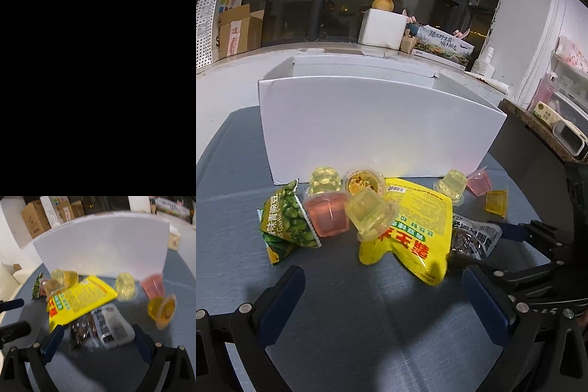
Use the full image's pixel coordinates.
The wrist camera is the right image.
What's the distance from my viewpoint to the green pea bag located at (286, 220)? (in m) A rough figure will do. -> Approximately 0.14 m.
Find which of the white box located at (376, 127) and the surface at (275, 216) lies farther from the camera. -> The white box located at (376, 127).
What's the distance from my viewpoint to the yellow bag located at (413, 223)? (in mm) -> Approximately 172 mm.
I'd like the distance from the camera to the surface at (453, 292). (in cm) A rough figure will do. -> Approximately 16 cm.
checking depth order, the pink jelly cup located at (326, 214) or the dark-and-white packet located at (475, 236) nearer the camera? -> The pink jelly cup.
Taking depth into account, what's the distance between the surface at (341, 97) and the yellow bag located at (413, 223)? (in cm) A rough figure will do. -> Approximately 13 cm.
